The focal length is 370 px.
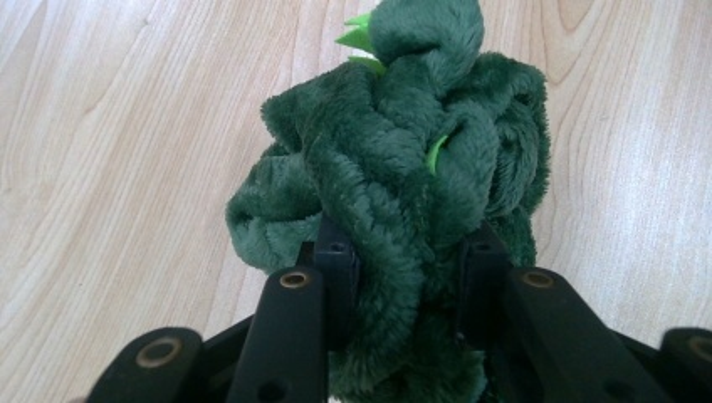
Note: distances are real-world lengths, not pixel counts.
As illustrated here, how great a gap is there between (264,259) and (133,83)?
0.144 m

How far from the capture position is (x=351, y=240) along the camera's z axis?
3.22 inches

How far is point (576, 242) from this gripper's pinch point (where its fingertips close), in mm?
98

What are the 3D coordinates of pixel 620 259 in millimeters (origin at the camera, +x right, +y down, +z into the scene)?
(114, 25, 156)

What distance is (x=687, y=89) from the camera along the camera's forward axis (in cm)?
16.2

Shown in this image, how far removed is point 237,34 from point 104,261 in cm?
13.1

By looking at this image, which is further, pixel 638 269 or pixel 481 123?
pixel 638 269

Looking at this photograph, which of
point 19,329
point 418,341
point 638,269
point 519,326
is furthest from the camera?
point 19,329

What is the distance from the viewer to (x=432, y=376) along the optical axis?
0.083 m

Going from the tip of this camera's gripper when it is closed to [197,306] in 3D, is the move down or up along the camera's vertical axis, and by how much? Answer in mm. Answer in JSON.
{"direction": "down", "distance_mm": 42}

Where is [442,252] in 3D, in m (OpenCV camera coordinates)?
(0.019, 0.012, 0.083)

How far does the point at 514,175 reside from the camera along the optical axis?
99 millimetres

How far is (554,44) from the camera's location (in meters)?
0.171

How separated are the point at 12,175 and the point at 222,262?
0.407 feet

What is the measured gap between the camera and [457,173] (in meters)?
0.080

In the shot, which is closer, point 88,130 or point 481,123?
point 481,123

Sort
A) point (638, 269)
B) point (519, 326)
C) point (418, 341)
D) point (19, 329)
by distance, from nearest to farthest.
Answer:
point (519, 326)
point (418, 341)
point (638, 269)
point (19, 329)

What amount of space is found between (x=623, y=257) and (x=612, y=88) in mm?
77

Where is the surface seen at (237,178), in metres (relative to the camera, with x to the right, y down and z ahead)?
(-0.058, -0.011, 0.177)

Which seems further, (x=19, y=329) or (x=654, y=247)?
(x=19, y=329)

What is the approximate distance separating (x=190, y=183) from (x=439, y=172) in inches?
5.53

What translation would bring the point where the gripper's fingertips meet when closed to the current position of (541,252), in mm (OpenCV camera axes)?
(71, 15, 45)

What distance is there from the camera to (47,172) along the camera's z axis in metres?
0.187

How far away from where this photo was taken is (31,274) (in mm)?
180

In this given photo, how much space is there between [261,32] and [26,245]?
160mm

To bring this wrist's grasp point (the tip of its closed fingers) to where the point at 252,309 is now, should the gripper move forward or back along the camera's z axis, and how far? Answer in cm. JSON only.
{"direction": "forward", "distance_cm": 5.4}

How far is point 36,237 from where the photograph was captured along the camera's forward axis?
0.182m
